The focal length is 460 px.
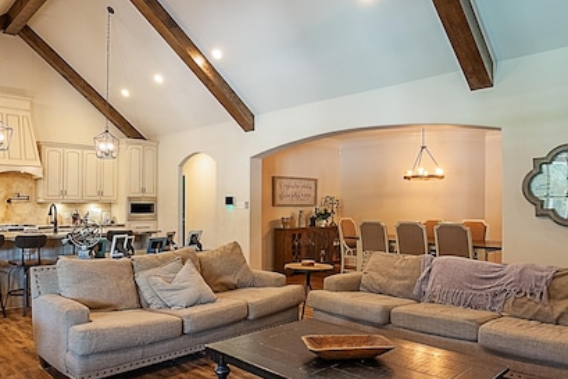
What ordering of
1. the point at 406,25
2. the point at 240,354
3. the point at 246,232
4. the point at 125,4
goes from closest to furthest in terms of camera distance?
the point at 240,354 → the point at 406,25 → the point at 125,4 → the point at 246,232

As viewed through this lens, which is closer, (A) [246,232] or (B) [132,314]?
(B) [132,314]

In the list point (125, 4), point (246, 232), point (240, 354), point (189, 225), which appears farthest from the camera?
point (189, 225)

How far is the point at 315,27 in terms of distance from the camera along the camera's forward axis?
5.46 meters

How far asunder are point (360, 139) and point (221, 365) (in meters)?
8.50

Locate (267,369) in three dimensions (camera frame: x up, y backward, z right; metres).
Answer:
(-0.99, -2.49, -0.10)

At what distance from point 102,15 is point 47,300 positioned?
16.4 ft

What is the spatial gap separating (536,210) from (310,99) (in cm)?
315

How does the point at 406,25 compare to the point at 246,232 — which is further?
the point at 246,232

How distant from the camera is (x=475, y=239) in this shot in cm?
699

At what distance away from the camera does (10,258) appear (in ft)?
18.2

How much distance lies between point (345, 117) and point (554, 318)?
11.4 ft

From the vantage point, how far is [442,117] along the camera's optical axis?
5533 mm

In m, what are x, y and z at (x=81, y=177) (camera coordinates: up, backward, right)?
(0.25, -8.72, -4.01)

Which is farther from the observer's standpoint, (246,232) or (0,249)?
(246,232)

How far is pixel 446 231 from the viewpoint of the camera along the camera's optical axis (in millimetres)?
5982

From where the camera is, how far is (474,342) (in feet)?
12.1

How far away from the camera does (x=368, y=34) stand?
533cm

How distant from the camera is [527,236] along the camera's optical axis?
16.4ft

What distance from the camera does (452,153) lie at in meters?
9.67

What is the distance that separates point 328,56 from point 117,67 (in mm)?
4039

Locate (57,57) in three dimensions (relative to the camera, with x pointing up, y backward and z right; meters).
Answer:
(2.51, -8.40, -4.30)

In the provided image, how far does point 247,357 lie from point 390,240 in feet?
15.5
